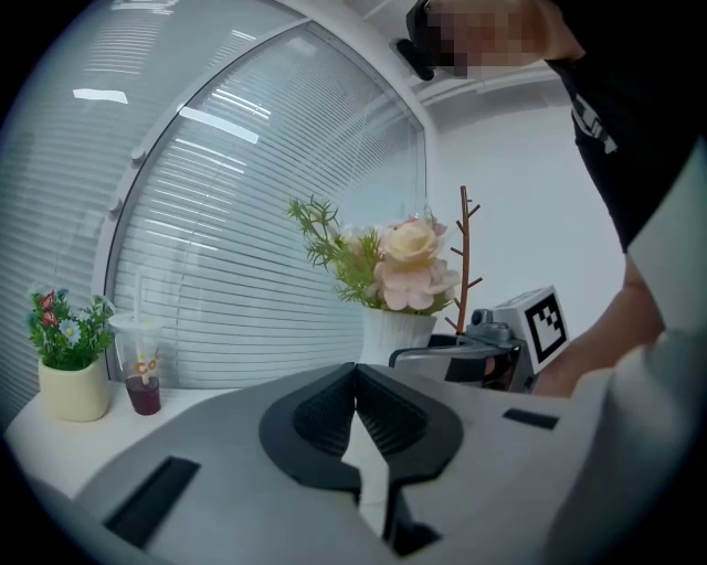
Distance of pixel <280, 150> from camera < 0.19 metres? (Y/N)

N.

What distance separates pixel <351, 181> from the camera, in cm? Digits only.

57.6

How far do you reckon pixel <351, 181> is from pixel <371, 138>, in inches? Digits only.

12.4

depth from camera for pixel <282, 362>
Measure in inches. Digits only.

17.1

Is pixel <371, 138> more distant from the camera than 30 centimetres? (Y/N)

Y.

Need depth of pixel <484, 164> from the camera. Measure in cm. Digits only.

88.1

